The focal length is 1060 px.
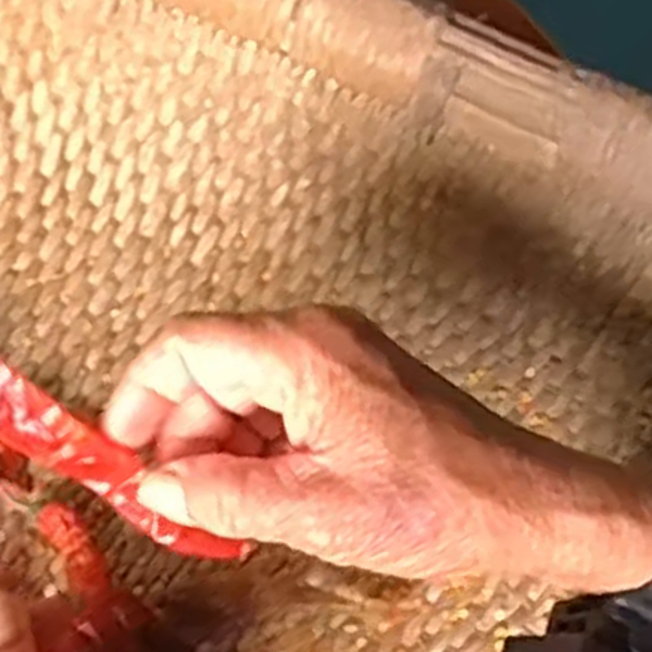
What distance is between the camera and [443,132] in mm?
411

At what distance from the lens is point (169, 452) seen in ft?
1.019

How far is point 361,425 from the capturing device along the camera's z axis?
277 millimetres

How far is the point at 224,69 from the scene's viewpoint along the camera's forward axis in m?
0.432

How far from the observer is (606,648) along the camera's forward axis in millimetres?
303

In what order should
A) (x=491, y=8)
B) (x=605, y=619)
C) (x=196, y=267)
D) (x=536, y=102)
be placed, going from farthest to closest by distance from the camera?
(x=491, y=8) > (x=196, y=267) > (x=536, y=102) > (x=605, y=619)

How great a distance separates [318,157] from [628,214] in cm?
12.3

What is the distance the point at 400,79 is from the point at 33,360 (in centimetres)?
18.5

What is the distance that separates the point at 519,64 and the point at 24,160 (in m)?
0.221

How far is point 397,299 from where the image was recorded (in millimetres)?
426

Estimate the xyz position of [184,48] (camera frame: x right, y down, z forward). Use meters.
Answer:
(-0.058, -0.113, 0.437)

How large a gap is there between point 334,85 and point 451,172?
0.188ft

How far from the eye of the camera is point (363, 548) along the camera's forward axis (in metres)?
0.278

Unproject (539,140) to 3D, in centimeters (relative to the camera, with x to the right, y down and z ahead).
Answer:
(7.8, -6.7, 39.1)

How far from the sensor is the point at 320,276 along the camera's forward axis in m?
0.434

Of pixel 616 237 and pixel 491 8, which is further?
pixel 491 8

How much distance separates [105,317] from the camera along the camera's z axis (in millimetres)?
441

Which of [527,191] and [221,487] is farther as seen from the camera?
[527,191]

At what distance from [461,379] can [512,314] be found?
32 mm

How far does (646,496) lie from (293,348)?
0.106m

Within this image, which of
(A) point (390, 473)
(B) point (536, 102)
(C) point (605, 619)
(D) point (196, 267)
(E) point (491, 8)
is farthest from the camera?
(E) point (491, 8)

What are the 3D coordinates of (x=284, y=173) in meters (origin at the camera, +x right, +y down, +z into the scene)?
(-0.017, -0.062, 0.435)

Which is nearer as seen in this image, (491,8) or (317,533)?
(317,533)
